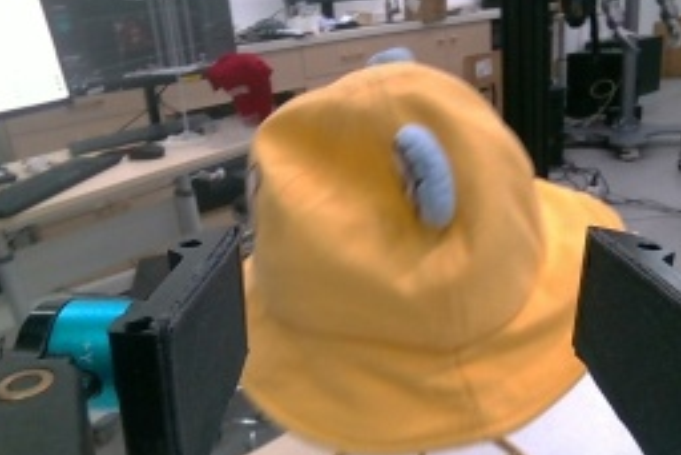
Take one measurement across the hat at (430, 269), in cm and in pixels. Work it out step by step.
Real span ≈ 15.7 cm
Endpoints: (422, 451), (440, 74)
Span in pixels = √((440 - 422)² + (451 - 74)²) = 377 px
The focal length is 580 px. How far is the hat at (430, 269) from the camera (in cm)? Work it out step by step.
Distance from the camera = focal length · real span / span in pixels = 580 · 15.7 / 377 = 24.2 cm
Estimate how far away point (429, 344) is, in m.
0.233
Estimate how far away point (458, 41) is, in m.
3.257
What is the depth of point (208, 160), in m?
1.472
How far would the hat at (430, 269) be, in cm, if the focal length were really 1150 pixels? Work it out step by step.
Distance from the camera = focal length · real span / span in pixels = 1150 · 15.7 / 377 = 47.9 cm
